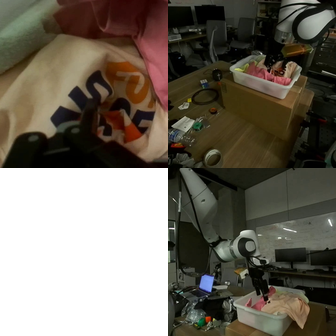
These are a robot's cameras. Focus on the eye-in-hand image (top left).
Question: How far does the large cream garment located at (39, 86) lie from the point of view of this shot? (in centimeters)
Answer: 18.0

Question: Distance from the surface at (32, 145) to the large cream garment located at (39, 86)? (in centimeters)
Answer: 7.8

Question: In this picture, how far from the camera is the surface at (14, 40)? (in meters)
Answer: 0.191

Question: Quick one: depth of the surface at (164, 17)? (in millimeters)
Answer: 167

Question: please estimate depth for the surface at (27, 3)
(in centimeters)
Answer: 14.1

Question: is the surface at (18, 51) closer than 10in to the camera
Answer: Yep.

